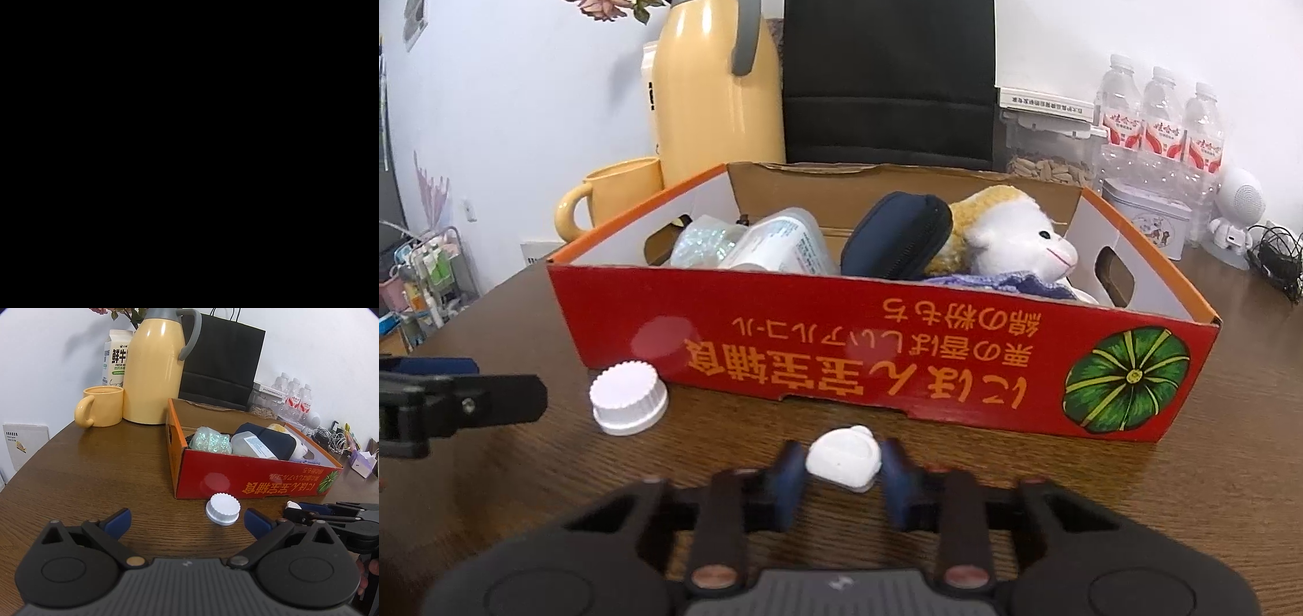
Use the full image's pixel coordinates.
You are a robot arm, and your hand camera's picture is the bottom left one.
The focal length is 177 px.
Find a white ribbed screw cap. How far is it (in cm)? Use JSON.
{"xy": [222, 512], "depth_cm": 18.9}
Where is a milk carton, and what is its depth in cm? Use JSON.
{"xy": [117, 355], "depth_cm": 37.2}
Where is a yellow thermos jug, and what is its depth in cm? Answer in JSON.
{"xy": [154, 369], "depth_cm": 33.1}
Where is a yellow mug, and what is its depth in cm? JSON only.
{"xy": [102, 406], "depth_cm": 32.5}
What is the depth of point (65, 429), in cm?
31.7
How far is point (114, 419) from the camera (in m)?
0.362
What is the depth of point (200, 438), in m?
0.259
